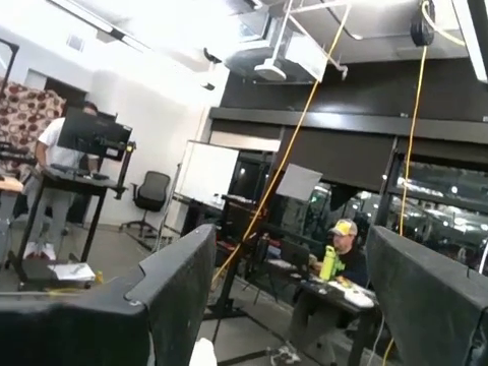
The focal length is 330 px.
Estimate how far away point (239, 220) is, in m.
2.617
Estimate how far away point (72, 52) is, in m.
4.899
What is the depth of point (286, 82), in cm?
453.5
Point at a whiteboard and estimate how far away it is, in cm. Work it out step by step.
Pixel: (208, 161)
Opposite edges: (199, 200), (213, 146)
Size in pixels = √((213 − 199)² + (200 − 146)²) = 56 px
Real size ≈ 80.7 cm
Depth = focal length × real size / size in pixels = 330 × 80.7 / 56 = 475.6 cm
